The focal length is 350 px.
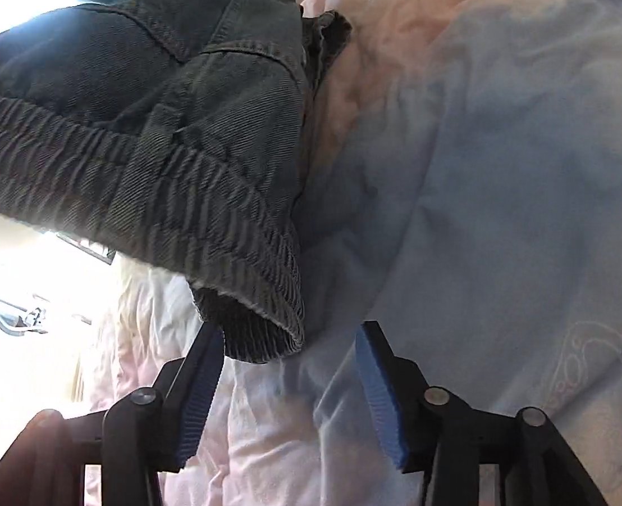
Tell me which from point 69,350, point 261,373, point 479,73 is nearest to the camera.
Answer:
point 479,73

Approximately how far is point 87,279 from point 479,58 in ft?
4.772

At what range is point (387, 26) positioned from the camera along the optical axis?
21.7cm

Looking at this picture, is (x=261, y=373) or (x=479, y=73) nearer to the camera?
(x=479, y=73)

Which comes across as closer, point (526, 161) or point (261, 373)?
point (526, 161)

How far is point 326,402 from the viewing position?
0.164 metres

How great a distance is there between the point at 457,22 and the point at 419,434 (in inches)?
9.19

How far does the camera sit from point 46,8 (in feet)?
2.975

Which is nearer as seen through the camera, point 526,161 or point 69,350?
point 526,161

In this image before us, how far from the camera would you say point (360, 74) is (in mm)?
233

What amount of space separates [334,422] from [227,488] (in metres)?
0.111

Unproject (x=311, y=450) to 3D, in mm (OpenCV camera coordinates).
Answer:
(2, 104, 160)

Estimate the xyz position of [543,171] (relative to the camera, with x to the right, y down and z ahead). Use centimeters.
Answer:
(9.9, -3.3, 11.8)

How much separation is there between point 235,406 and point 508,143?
229 millimetres

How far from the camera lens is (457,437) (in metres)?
0.063

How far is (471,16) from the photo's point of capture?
6.66 inches

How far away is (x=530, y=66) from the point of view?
13.4cm

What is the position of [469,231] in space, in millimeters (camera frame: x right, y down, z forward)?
(69, -9, 139)

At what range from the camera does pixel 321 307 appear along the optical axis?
0.630 feet

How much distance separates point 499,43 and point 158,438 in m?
0.235

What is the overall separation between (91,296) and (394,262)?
135.8 cm

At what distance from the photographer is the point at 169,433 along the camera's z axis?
6.7 centimetres

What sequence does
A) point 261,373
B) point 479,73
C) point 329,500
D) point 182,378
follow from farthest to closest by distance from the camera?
point 261,373 > point 479,73 > point 329,500 > point 182,378
